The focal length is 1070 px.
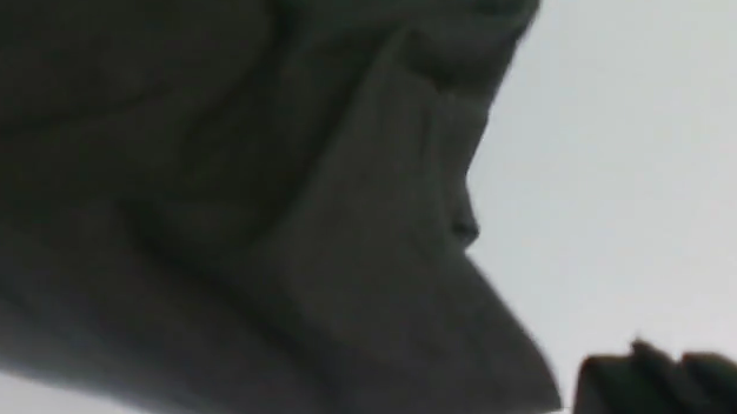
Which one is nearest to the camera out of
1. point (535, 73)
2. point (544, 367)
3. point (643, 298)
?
point (544, 367)

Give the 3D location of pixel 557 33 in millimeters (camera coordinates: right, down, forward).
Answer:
(91, -85, 528)

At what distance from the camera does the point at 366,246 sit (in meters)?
0.44

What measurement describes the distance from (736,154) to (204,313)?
250mm

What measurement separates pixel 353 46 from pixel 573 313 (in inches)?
6.03

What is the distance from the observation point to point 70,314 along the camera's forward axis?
432mm

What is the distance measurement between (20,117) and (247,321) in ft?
0.51

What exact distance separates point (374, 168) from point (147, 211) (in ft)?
0.32

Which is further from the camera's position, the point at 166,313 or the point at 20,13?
the point at 20,13

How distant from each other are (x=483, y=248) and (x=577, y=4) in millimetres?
142

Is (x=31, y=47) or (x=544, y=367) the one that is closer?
(x=544, y=367)

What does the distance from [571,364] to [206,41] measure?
220 millimetres

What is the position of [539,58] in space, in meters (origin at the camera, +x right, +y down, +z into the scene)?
(0.082, -0.072, 0.522)

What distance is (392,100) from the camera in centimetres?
47.7

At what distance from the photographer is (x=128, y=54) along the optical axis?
19.53 inches

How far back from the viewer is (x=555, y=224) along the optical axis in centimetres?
48.4

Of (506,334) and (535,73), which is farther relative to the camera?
(535,73)

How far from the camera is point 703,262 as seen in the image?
47.7cm

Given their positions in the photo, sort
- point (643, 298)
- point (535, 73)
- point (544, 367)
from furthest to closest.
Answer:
point (535, 73), point (643, 298), point (544, 367)

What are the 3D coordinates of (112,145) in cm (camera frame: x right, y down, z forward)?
(-11.4, -2.7, 46.9)

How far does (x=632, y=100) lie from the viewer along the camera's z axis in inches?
20.15

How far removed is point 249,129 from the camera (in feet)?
1.54

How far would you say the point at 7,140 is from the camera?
1.540 feet
